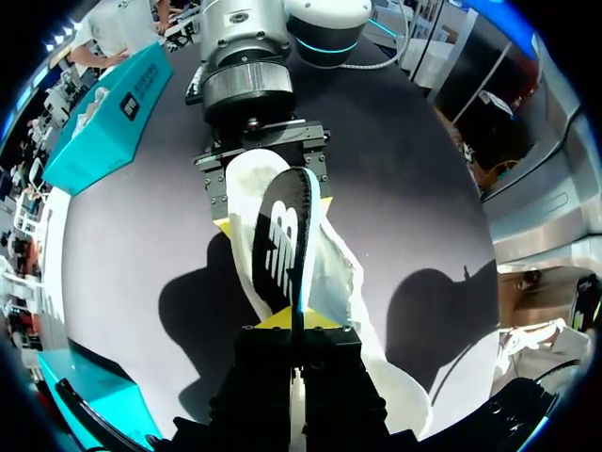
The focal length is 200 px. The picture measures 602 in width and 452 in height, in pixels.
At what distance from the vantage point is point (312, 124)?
0.543 feet

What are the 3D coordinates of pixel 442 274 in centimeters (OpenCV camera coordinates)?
(19.8, 6.0, 21.9)

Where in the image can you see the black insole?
(282,245)

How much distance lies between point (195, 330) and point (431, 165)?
425mm

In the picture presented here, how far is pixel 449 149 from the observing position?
276 millimetres

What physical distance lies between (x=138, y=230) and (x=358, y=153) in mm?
356

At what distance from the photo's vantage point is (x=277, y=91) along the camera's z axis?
0.10 metres

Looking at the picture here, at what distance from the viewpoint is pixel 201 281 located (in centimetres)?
22.0

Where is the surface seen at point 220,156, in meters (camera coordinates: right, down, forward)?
(-0.076, -0.072, 0.173)

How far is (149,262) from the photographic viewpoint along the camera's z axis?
0.22 m

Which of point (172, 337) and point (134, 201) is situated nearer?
point (172, 337)

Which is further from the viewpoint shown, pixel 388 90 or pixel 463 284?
pixel 388 90

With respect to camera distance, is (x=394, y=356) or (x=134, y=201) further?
(x=134, y=201)

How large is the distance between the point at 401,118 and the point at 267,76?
0.31m

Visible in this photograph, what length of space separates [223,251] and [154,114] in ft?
1.27

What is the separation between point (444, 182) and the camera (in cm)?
25.6

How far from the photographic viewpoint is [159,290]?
0.21 meters

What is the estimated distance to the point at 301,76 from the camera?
12.64 inches

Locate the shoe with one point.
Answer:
(335,282)
